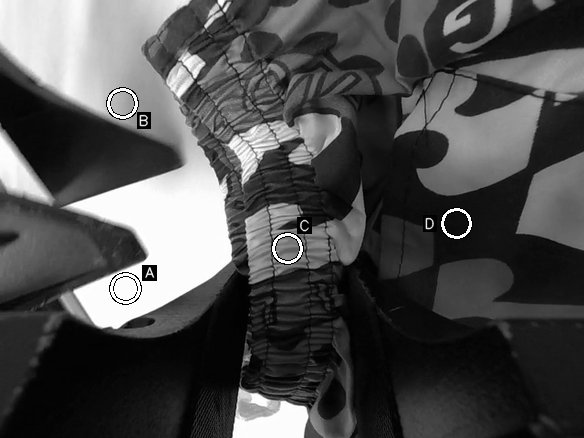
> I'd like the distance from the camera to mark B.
Looks like 9.9 in.
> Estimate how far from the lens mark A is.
Roughly 12.3 in.
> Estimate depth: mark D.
4.7 in from the camera.
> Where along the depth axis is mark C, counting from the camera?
I'd say 4.8 in.
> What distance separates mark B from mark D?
I get 9.1 in.
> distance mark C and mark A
Somewhere around 9.4 in.
